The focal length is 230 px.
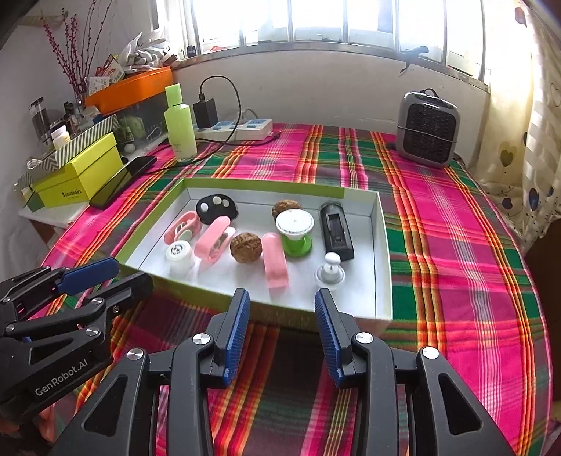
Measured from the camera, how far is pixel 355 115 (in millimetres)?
534

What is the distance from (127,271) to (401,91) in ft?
2.20

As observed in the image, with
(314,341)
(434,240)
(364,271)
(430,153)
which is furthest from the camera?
(430,153)

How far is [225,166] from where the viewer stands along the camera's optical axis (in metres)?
0.36

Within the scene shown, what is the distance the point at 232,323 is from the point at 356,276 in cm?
13.9

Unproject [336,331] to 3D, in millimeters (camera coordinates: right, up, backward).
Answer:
(22, -40, -80)

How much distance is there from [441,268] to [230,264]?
21.3cm

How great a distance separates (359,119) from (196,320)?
597 mm

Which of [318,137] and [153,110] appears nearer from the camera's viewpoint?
[318,137]

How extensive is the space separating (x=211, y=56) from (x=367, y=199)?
613 millimetres

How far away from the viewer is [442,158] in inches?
12.53

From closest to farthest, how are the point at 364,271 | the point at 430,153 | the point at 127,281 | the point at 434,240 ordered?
1. the point at 127,281
2. the point at 364,271
3. the point at 434,240
4. the point at 430,153

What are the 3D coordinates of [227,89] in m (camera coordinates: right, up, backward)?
(-0.152, 0.404, -0.556)

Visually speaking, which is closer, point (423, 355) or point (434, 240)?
point (423, 355)

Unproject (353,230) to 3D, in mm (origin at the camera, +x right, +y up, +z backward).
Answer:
(78, -3, -232)

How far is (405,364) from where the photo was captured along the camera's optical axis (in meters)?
0.06

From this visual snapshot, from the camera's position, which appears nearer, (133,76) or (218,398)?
(218,398)

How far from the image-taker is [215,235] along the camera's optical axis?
8.10 inches

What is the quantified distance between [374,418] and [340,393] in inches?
4.12

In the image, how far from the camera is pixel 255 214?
261 mm

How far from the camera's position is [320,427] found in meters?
0.10

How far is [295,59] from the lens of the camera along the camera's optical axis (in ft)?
1.55

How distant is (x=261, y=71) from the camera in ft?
1.67
